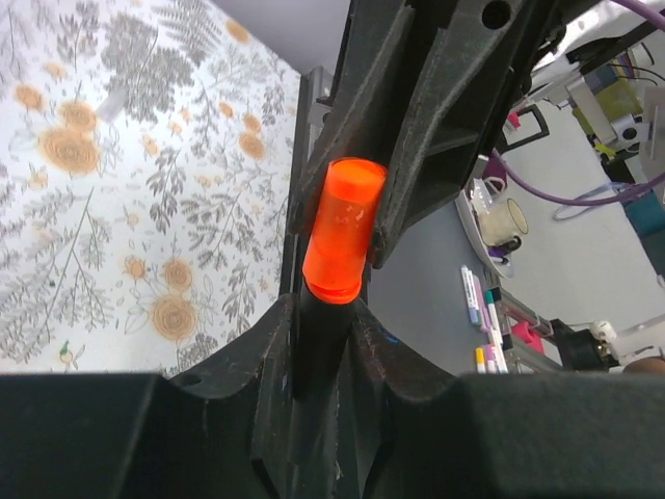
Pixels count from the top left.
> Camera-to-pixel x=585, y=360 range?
About 913 mm from the camera.
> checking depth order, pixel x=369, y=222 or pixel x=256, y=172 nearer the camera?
Pixel x=369, y=222, by the look of it.
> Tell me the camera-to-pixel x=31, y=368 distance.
About 271 mm from the camera.
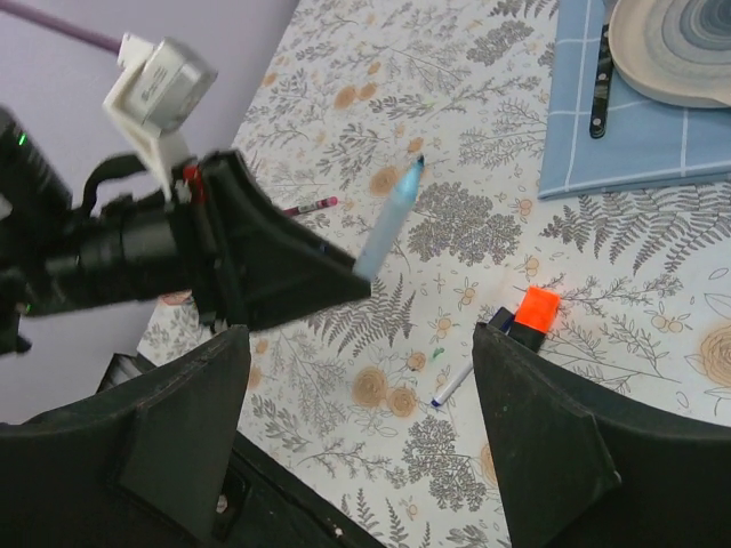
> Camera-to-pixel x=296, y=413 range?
About 483 mm from the camera.
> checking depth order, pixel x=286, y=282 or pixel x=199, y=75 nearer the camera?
Pixel x=199, y=75, by the look of it.
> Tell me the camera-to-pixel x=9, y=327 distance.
About 252 mm from the camera.
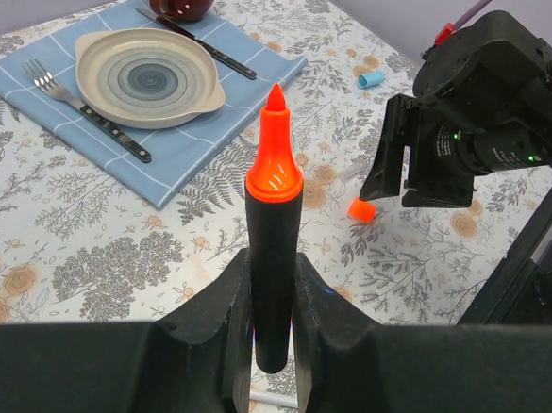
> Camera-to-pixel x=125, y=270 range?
About 387 mm from the camera.
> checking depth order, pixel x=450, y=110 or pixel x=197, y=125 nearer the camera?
Pixel x=450, y=110, by the look of it.
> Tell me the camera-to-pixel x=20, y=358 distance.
About 32 mm from the camera.
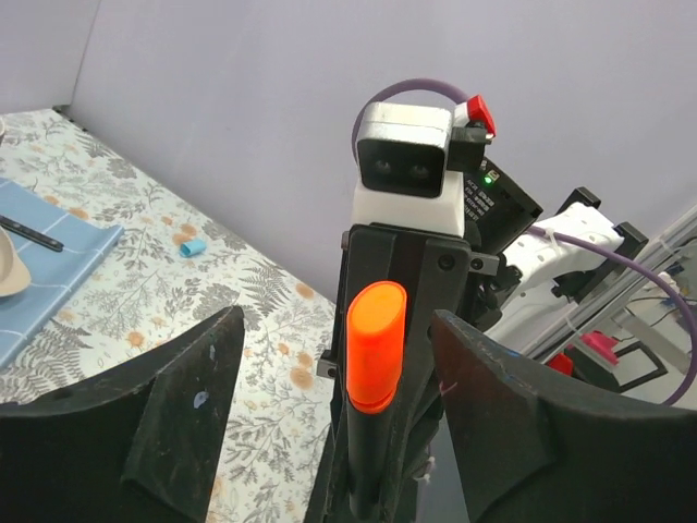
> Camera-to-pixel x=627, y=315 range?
About 771 mm from the camera.
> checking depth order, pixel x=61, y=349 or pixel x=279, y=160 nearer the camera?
Pixel x=61, y=349, by the look of it.
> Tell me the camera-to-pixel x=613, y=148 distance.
About 679 mm from the camera.
